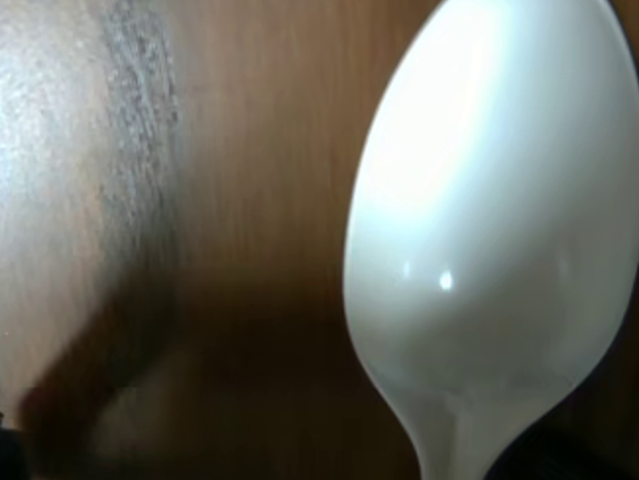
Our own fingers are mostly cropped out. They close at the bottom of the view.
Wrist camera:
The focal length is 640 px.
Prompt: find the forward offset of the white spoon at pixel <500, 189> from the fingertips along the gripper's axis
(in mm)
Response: 5

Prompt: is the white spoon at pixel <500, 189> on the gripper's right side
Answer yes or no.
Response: yes

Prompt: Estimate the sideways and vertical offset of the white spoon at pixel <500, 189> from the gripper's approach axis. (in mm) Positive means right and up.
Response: 31, 42

